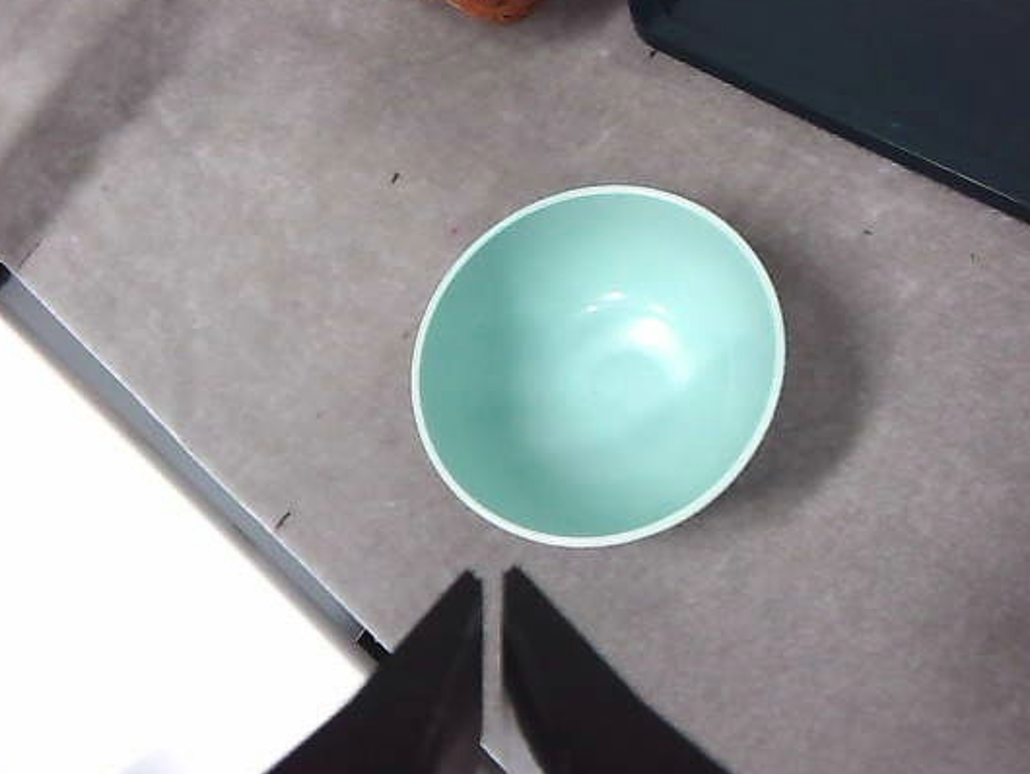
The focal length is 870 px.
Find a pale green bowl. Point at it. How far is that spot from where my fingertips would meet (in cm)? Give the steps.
Where the fingertips would meet: at (494, 599), depth: about 12.3 cm
Pale green bowl: at (599, 362), depth: about 33.0 cm
Ahead = object depth - fingertip depth = 33.0 - 12.3 = 20.7 cm
Right of the fingertips: about 4.1 cm
Down from the fingertips: about -3.9 cm
Total distance = sqrt(ahead^2 + right^2 + down^2) = sqrt(20.7^2 + 4.1^2 + (-3.9)^2) = 21.5 cm
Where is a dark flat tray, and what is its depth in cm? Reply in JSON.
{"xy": [900, 51], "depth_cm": 32.5}
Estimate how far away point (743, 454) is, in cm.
25.3
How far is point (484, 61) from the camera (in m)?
0.396
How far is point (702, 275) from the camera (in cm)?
30.3
